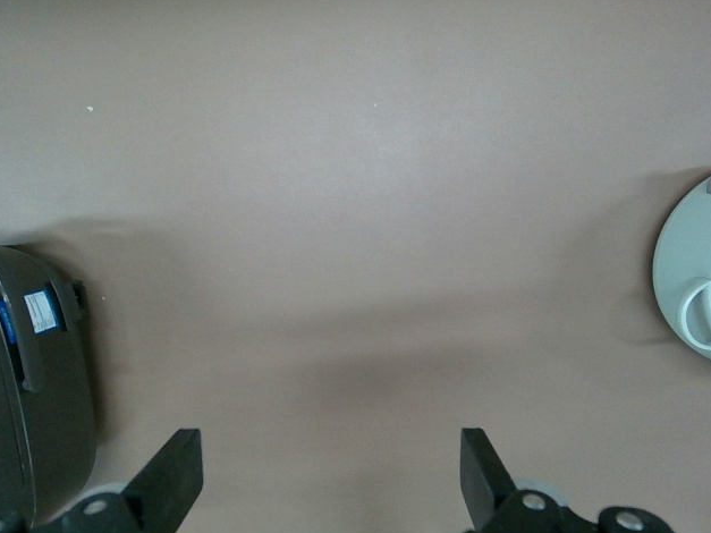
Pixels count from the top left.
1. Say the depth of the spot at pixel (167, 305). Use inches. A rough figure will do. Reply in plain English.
The distance from the camera to the spot at pixel (167, 305) is 23 inches.
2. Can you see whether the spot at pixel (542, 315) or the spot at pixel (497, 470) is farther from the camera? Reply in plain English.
Between the spot at pixel (542, 315) and the spot at pixel (497, 470), the one lying at greater depth is the spot at pixel (542, 315).
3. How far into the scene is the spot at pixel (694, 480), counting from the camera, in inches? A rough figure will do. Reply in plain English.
From the lens, the spot at pixel (694, 480) is about 22 inches away.
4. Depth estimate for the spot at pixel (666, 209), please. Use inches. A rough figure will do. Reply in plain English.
The camera sees the spot at pixel (666, 209) at a depth of 21 inches.
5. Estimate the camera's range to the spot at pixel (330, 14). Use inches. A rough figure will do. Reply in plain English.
Relative to the camera, the spot at pixel (330, 14) sits at a depth of 21 inches.
